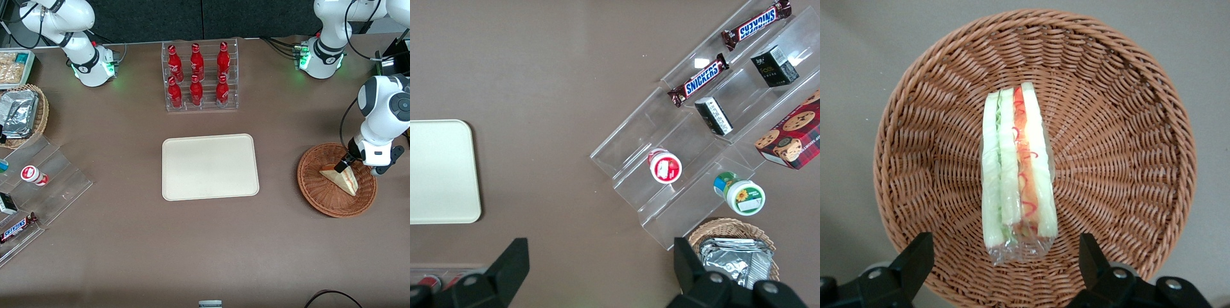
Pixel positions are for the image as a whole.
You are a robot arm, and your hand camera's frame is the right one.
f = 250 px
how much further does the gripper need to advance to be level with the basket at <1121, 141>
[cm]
11 centimeters
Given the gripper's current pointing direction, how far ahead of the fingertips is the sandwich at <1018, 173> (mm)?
15 millimeters
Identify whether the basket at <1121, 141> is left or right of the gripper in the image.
Right
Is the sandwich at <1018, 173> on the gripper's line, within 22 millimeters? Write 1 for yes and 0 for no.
0
